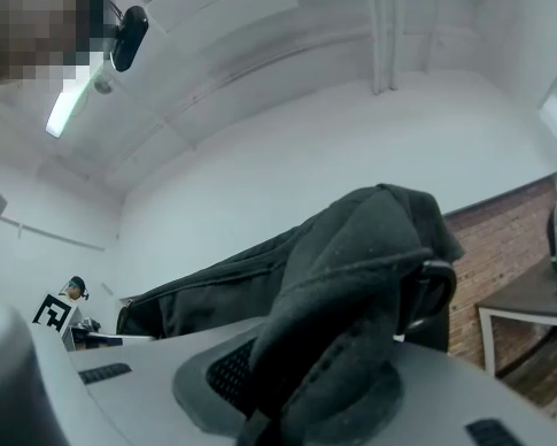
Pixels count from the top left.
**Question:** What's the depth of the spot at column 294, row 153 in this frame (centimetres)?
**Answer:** 139.6 cm

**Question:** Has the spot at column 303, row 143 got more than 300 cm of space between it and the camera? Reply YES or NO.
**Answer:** NO

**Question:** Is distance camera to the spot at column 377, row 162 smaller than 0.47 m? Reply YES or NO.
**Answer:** NO

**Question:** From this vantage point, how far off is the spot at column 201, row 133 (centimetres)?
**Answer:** 186.3 cm

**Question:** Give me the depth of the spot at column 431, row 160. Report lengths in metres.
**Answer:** 0.971 m

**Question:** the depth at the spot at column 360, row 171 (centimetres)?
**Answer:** 114.7 cm

